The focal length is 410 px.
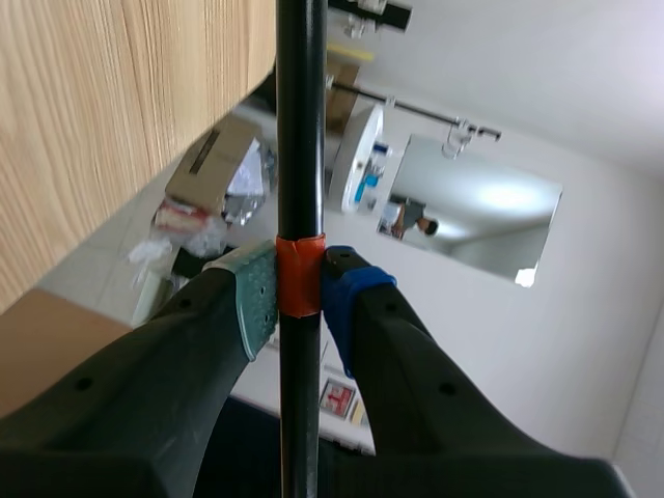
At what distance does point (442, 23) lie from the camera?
1.650 meters

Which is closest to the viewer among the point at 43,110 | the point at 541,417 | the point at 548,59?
the point at 43,110

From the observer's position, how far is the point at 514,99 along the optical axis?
198.0cm

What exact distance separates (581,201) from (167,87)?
2.449m

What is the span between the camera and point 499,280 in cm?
224.0

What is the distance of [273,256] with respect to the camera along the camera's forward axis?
119 millimetres

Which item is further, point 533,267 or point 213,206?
point 533,267

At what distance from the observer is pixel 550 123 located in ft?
6.795

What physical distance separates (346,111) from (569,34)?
3.554ft

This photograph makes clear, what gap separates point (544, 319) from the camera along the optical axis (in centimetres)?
220.8

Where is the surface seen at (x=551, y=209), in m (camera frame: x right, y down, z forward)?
(1.184, -0.210, 2.244)

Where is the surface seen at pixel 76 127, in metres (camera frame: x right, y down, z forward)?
(-0.138, -0.063, 0.211)

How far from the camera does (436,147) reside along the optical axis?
90.52 inches

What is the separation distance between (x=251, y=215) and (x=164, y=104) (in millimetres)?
1793

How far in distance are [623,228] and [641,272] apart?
257 millimetres

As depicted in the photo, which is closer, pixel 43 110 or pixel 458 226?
pixel 43 110

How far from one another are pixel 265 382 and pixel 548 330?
1592 mm

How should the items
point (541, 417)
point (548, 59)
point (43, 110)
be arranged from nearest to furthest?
point (43, 110)
point (548, 59)
point (541, 417)

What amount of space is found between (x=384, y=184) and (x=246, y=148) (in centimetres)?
80.9

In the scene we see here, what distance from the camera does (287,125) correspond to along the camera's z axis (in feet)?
0.354

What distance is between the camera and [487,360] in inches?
86.99

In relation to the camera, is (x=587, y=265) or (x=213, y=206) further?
(x=587, y=265)

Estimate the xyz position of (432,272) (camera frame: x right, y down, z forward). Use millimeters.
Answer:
(520, 142, 2264)
